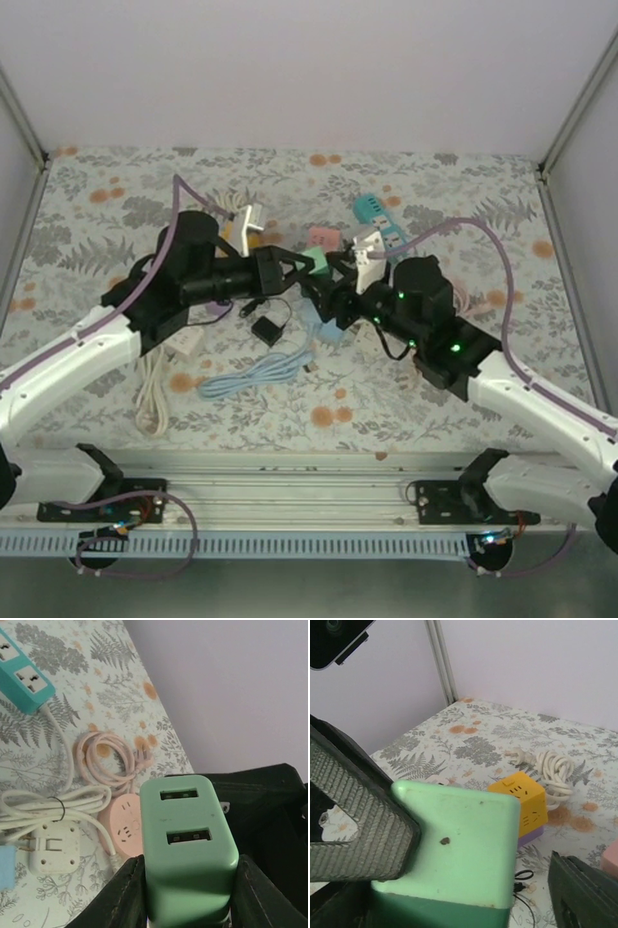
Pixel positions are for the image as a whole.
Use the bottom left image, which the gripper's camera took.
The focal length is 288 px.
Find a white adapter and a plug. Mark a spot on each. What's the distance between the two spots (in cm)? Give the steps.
White adapter: pixel (52, 848), depth ~ 33.4 cm
Plug: pixel (188, 842), depth ~ 8.5 cm
Offset in the image plane ~ 17.0 cm
Depth offset = 33.4 - 8.5 = 24.9 cm
Straight-line distance = sqrt(offset in the image plane**2 + depth offset**2) = sqrt(17.0**2 + 24.9**2) = 30.1 cm
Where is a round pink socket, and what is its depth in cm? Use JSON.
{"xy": [125, 822], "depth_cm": 42.3}
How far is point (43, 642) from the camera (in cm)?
46.7
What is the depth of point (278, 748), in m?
0.654
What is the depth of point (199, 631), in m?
0.680
